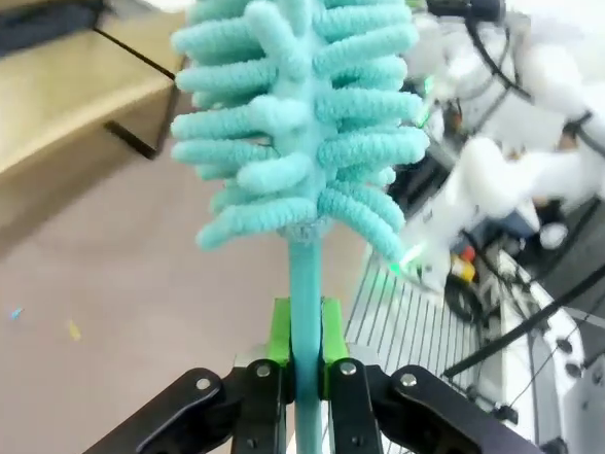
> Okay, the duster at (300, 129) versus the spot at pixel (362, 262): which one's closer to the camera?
duster at (300, 129)
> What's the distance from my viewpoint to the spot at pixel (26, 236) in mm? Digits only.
407
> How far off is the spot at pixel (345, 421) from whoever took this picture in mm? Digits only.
84
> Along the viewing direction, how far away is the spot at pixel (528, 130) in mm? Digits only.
2768
